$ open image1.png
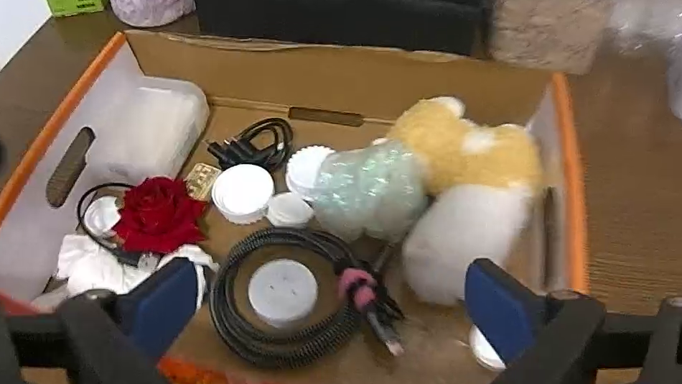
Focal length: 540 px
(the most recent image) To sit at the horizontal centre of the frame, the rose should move right.
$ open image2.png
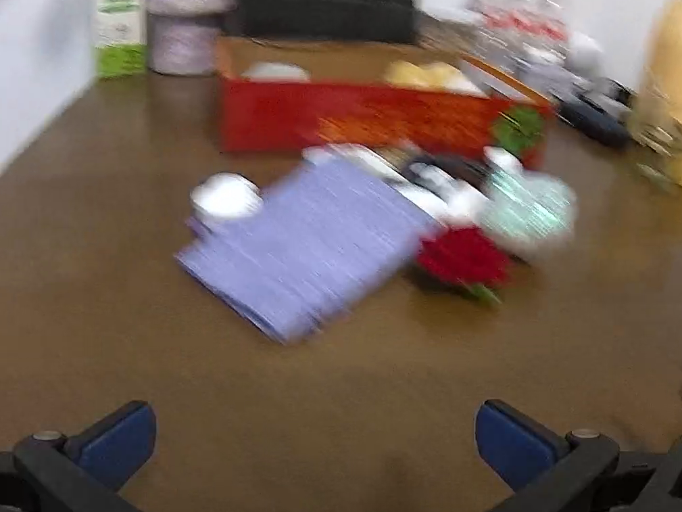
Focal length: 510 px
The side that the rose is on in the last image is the right.
